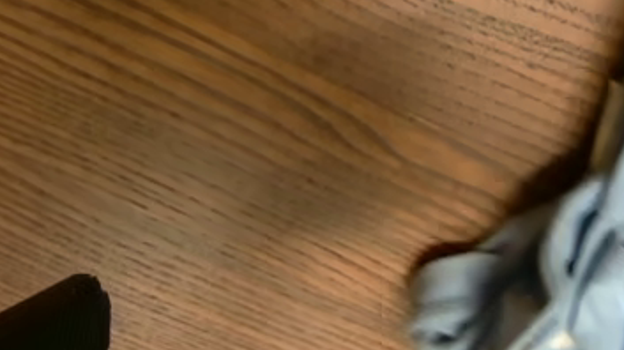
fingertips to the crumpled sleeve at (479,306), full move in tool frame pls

right: 0.036 meters; down: 0.086 meters; forward: 0.086 meters

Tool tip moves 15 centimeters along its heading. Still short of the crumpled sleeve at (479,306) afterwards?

no

